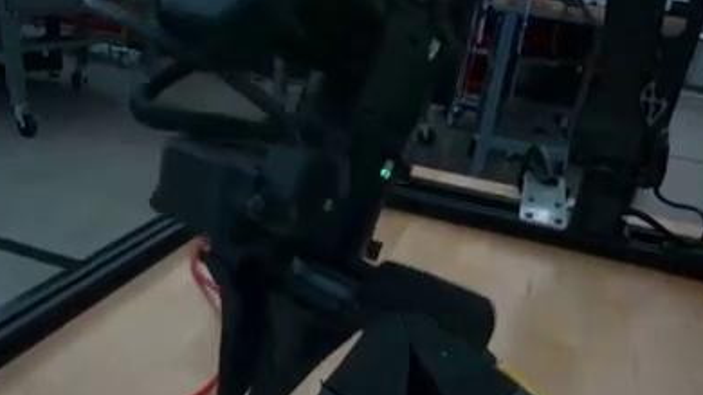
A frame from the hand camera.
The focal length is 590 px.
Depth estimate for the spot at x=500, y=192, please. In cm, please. About 71.7 cm
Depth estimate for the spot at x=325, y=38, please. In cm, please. About 21.6 cm
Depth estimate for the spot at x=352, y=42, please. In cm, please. About 22.4 cm
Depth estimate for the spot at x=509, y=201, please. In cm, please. About 67.0 cm
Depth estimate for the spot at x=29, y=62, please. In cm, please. About 385.6 cm
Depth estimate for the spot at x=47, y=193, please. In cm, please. About 236.5 cm
